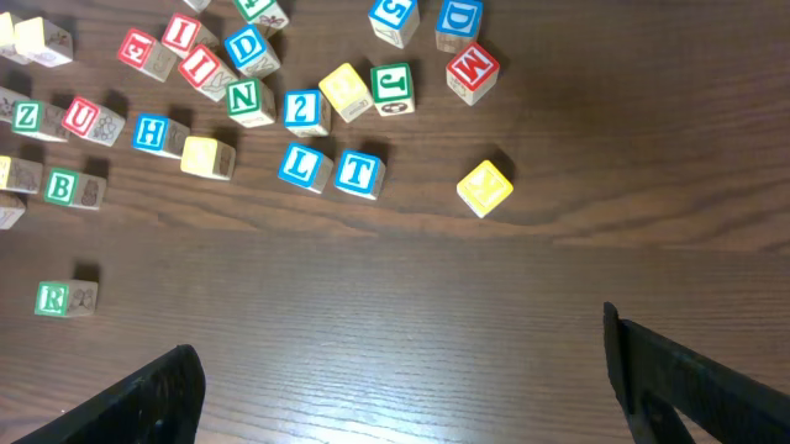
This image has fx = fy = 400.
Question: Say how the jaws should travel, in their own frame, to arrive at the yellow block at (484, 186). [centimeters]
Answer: 6.6 centimeters right / 2.8 centimeters down / 20.4 centimeters forward.

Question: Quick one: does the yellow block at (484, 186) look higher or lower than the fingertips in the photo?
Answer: Higher.

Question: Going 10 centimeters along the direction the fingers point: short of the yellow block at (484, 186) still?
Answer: Yes.

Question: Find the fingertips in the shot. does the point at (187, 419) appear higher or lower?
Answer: Lower.

